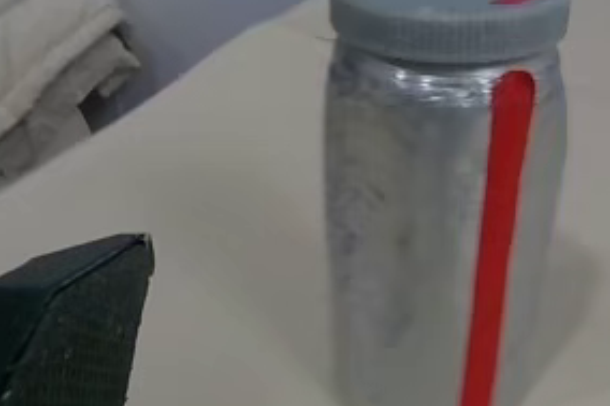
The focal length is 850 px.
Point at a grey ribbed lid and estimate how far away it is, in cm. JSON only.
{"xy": [430, 7], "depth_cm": 16.6}
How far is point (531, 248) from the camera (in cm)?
18.8
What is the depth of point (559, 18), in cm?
17.2
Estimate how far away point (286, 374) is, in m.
0.213
